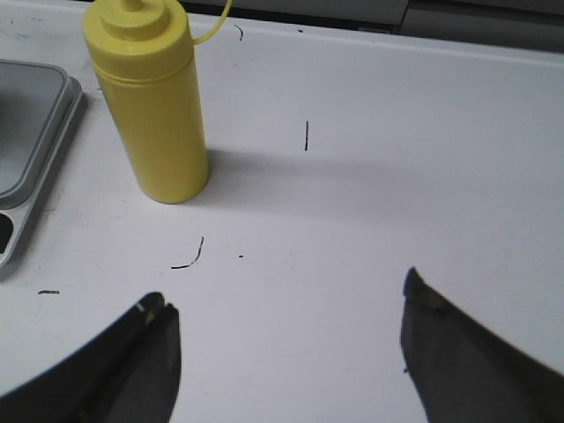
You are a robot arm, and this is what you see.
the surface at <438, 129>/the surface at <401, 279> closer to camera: The surface at <401, 279>.
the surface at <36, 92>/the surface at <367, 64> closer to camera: The surface at <36, 92>.
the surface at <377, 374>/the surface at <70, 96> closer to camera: The surface at <377, 374>.
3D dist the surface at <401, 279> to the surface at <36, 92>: 35.4 cm.
